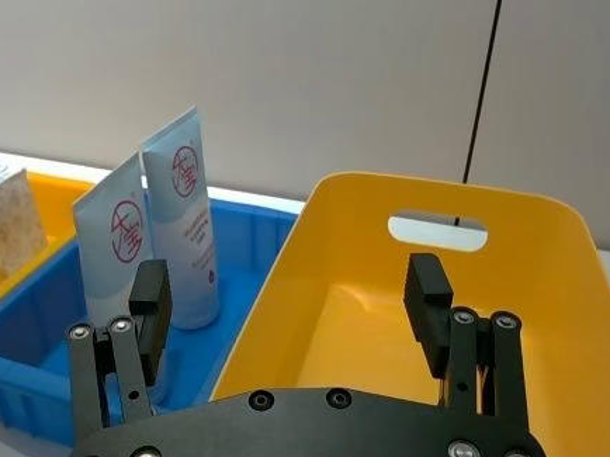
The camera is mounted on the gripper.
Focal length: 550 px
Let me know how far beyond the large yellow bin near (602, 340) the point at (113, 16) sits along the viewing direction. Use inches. 10.8 in
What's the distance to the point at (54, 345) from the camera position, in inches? 16.9 in
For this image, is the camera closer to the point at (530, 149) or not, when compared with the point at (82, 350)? no
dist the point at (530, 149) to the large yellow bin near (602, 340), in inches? 11.6 in
